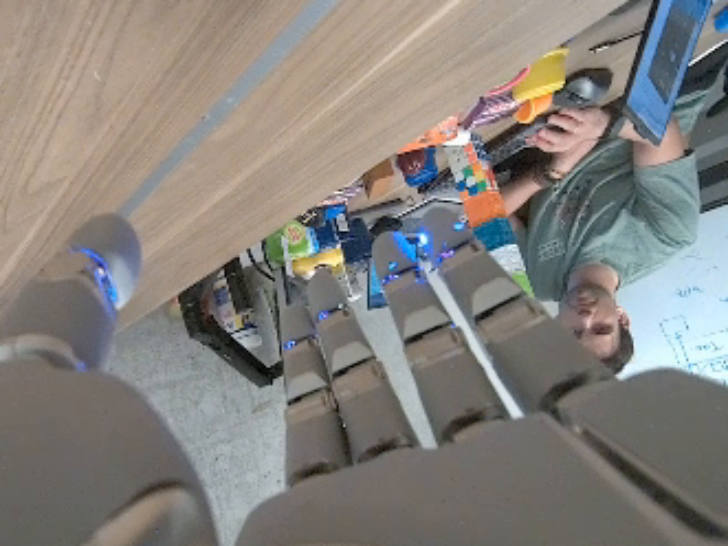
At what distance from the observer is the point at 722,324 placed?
1.783 metres

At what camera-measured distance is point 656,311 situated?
6.127ft

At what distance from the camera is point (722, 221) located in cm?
178.0

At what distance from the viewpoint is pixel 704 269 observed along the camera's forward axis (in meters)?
1.804

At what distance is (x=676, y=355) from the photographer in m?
1.842
